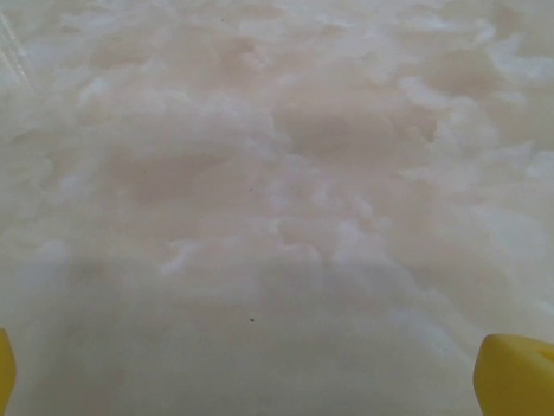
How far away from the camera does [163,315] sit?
0.157 m

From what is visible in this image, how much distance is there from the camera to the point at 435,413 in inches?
5.63

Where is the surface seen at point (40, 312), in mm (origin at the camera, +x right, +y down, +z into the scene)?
(-82, 36, 156)

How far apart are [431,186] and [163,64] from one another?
141mm

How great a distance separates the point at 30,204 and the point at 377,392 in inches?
5.77

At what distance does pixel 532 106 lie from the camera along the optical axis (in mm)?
217

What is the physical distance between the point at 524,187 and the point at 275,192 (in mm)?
98

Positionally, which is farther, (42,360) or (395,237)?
(395,237)

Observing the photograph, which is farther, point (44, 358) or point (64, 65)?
point (64, 65)

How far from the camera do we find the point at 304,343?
153 millimetres

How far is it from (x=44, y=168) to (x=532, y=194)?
199 millimetres

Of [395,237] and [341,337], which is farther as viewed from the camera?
[395,237]

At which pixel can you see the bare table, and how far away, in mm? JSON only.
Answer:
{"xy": [259, 134], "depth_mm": 205}

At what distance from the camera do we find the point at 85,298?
6.29 inches

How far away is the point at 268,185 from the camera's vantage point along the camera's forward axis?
0.619 feet

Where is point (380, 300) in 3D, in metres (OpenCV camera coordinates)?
(0.035, 0.031, 0.162)

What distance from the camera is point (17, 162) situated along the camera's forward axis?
0.635 ft

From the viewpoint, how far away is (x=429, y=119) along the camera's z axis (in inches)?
8.30
